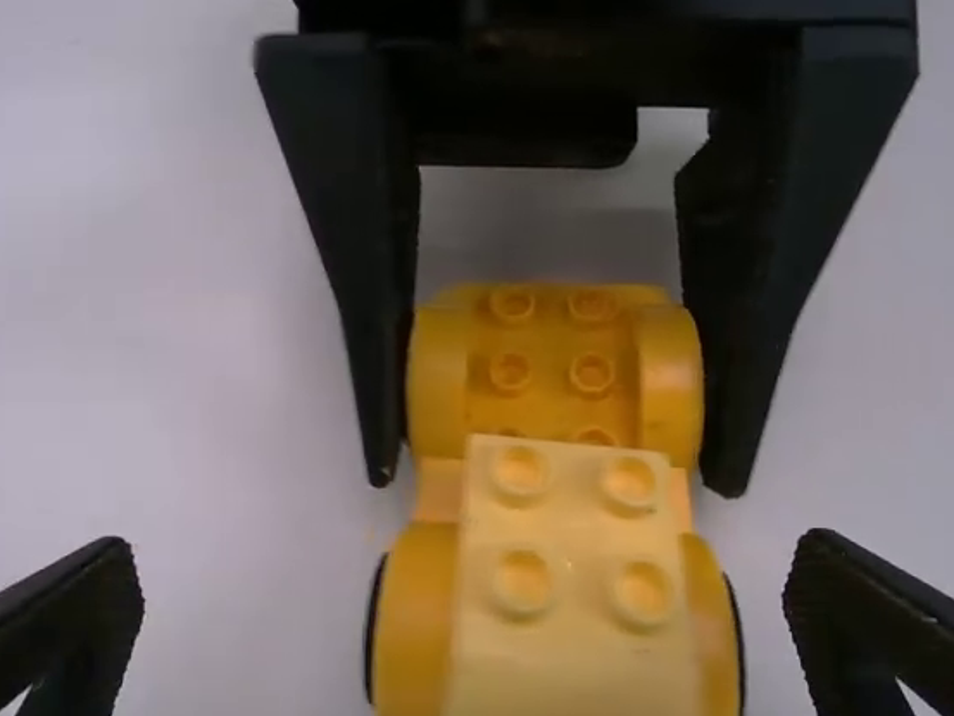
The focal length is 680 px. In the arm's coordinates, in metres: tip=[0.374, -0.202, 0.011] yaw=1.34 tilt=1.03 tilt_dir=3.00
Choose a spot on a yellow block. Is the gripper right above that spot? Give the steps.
Yellow block: at (575, 668)
Spot straight below the gripper: (468, 577)
Offset right in the image ≈ 0.014 m
Offset up in the image ≈ -0.012 m
Image right, in the arm's axes = (cos(yaw), sin(yaw)) = (cos(1.34), sin(1.34)) = (0.229, 0.973)
Image up, in the arm's axes = (-sin(yaw), cos(yaw)) = (-0.973, 0.229)
Move = offset right · image right + offset up · image up = 0.014 · (0.229, 0.973) + (-0.012) · (-0.973, 0.229) = (0.015, 0.011) m
Target = tip + move = (0.374, -0.202) + (0.015, 0.011) = (0.389, -0.191) m
Distance to move = √(0.015² + 0.011²) = 0.019 m
Lined up (within 0.02 m)? 0.019 < 0.02, so yes
